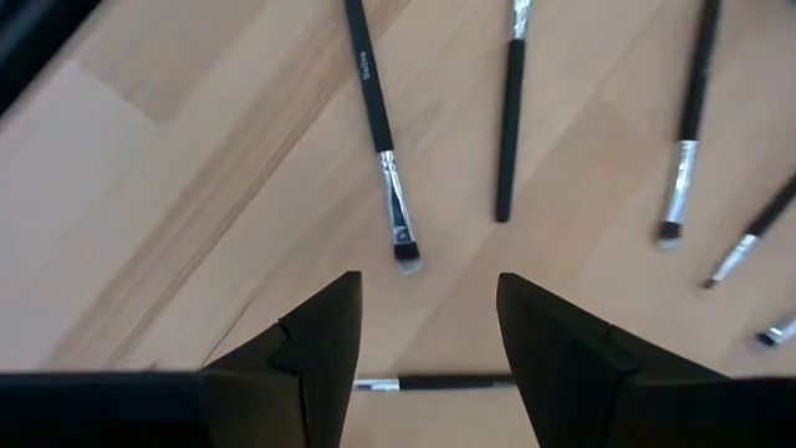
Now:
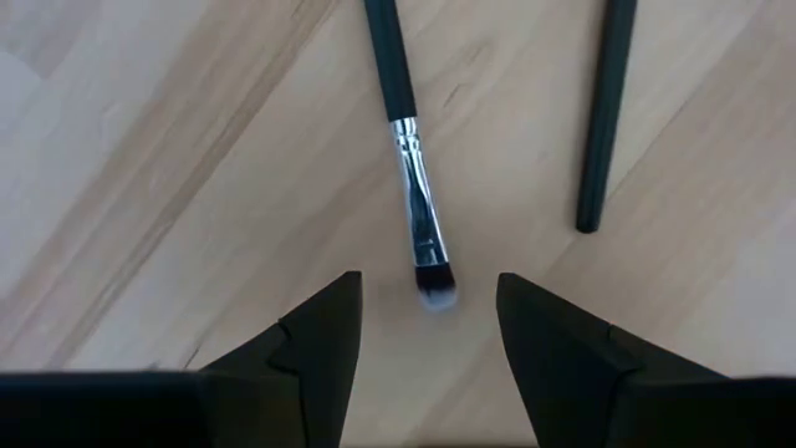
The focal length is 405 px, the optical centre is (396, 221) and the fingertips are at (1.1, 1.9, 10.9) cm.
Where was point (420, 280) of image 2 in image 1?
[397, 254]
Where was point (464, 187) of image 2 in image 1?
[422, 195]
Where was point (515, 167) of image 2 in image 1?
[455, 182]
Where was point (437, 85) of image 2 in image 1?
[404, 131]
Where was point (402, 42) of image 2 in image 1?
[383, 100]
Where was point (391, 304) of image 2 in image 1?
[376, 272]
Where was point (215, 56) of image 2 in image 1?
[269, 112]
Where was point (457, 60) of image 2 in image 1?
[416, 117]
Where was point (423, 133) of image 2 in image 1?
[397, 160]
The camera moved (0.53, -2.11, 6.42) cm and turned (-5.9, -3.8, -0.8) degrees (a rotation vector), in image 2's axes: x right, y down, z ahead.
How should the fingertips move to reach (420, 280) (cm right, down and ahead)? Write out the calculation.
Match in image 1: (397, 254)
Lens distortion: small
With the camera's turn undone = (397, 254) rotated by (5.9, 3.8, 0.8) degrees = (424, 212)
Shift in y = 212 - 280 = -68 px
Pixels from centre = 212 - 221 = -9 px
Depth = (focal length * move down - pixels from centre * move ahead) / shift = (405 * (-2.11) - (-9) * 6.42) / (-68) = (-854.55 - (-57.78)) / (-68) = -796.77 / (-68) = 11.7 cm
Right of the camera = (x - centre x) * depth / focal length = (420 - 396) * 11.7 / 405 = 0.7 cm
Down from the camera = (y - centre y) * depth / focal length = (280 - 221) * 11.7 / 405 = 1.7 cm
Offset = (right, down, depth) - fingertips = (0.7, 1.7, 11.7) - (1.1, 1.9, 10.9) = (-0.4, -0.2, 0.8) cm
Is that point where the fingertips would close? maybe
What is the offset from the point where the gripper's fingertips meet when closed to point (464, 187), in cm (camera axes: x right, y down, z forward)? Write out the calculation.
Match in image 1: (422, 195)
Lens distortion: small
With the camera's turn undone = (422, 195) rotated by (5.9, 3.8, 0.8) degrees = (450, 153)
Shift in y = 153 - 187 = -34 px
Pixels from centre = 153 - 221 = -68 px
Depth = (focal length * move down - pixels from centre * move ahead) / shift = (405 * (-2.11) - (-68) * 6.42) / (-34) = (-854.55 - (-436.56)) / (-34) = -417.99 / (-34) = 12.3 cm
Right of the camera = (x - centre x) * depth / focal length = (464 - 396) * 12.3 / 405 = 2.1 cm
Down from the camera = (y - centre y) * depth / focal length = (187 - 221) * 12.3 / 405 = -1.0 cm
Offset = (right, down, depth) - fingertips = (2.1, -1.0, 12.3) - (1.1, 1.9, 10.9) = (1.0, -2.9, 1.4) cm
Is that point where the fingertips would close? no
